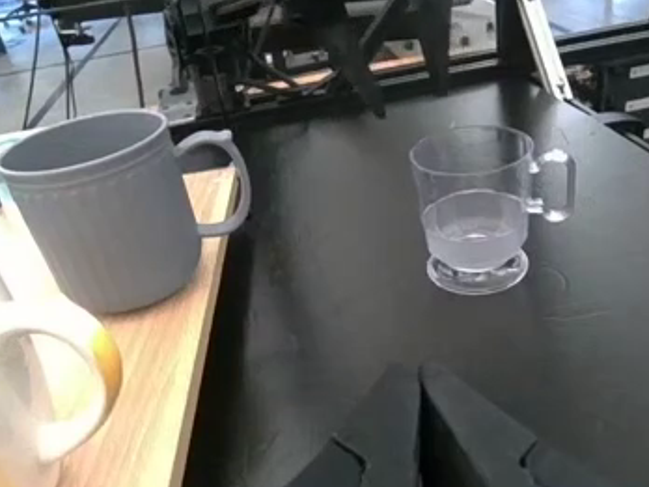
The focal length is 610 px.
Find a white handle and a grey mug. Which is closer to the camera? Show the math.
White handle: at (53, 318), depth: about 19.8 cm
Grey mug: at (90, 172), depth: about 28.7 cm
Compare the depths: 19.8 < 28.7
Answer: white handle
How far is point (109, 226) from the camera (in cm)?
30.4
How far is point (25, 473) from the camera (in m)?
0.217
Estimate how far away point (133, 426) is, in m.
0.270
